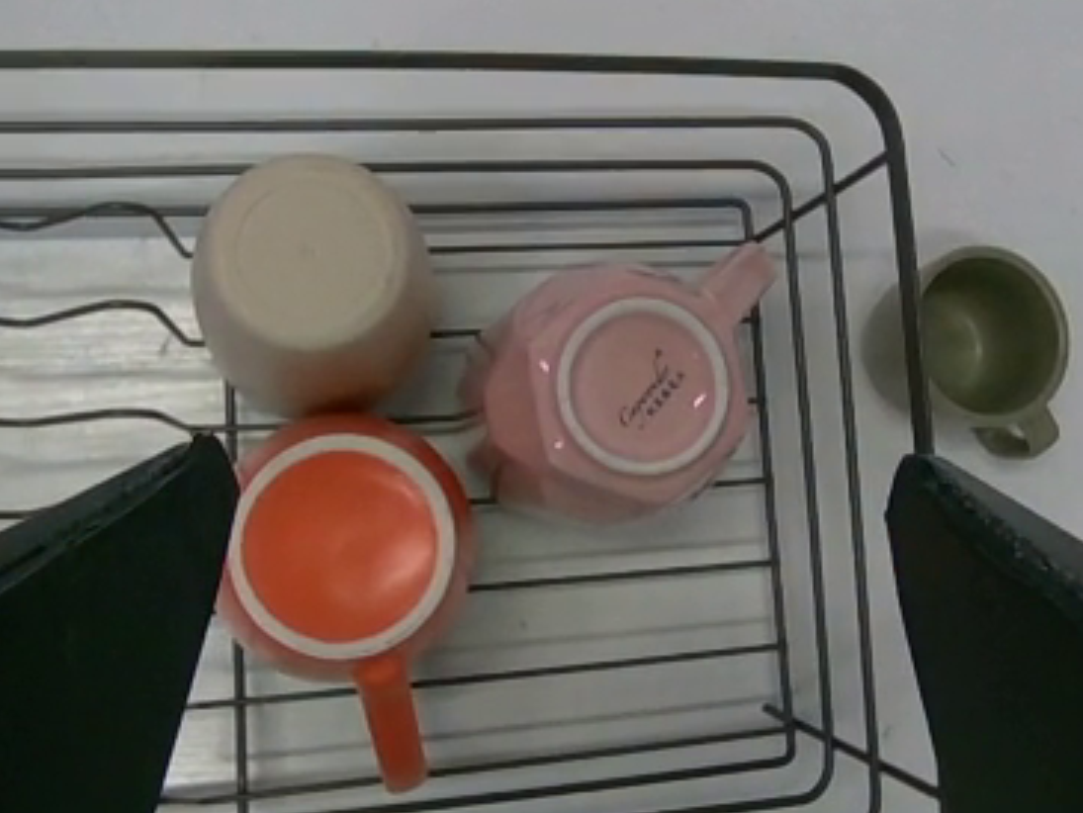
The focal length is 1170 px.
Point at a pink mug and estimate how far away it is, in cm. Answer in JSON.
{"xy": [603, 387], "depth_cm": 30.9}
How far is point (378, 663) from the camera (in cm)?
29.9
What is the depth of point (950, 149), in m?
0.493
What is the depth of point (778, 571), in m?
0.449
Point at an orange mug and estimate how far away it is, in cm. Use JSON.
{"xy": [354, 529], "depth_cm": 30.0}
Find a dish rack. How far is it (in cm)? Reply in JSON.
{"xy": [663, 775], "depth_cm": 42.7}
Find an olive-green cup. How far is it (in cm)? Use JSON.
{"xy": [995, 327], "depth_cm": 46.3}
